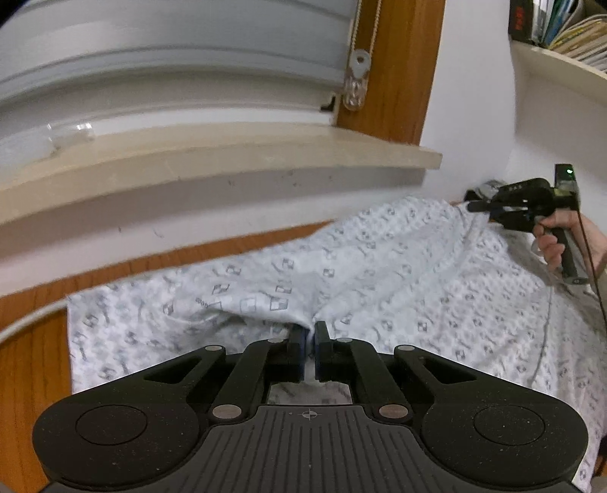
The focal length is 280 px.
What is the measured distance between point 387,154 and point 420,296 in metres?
0.179

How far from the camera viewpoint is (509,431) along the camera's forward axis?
1.70 inches

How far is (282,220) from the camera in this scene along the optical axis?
335 millimetres

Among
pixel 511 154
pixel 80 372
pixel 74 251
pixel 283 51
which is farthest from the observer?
pixel 511 154

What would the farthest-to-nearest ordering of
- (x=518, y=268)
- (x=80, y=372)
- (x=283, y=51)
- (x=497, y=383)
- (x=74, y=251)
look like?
(x=518, y=268), (x=283, y=51), (x=74, y=251), (x=80, y=372), (x=497, y=383)

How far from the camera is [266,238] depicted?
31.6 centimetres

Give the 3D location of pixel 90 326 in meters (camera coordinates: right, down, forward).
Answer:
(-0.156, 0.050, 0.153)

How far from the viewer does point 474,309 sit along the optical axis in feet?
0.802

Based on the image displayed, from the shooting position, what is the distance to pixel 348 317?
0.659 feet

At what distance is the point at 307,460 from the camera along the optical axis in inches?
1.70

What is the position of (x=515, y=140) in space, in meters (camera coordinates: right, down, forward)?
(0.648, -0.367, 0.663)

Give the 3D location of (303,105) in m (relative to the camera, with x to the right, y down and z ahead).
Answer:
(-0.008, -0.216, 0.368)

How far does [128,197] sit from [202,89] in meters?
0.154

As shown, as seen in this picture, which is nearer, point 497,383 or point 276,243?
point 497,383

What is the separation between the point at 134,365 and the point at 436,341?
22.5 centimetres

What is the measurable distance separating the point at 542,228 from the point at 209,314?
1.425 feet

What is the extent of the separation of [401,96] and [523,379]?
0.355 m

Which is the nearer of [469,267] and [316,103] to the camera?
[469,267]

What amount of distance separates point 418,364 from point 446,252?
0.896ft

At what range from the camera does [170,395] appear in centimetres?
6.0

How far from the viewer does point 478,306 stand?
24.8 cm

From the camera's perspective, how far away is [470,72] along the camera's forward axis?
39.7cm

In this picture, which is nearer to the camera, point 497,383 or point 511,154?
point 497,383
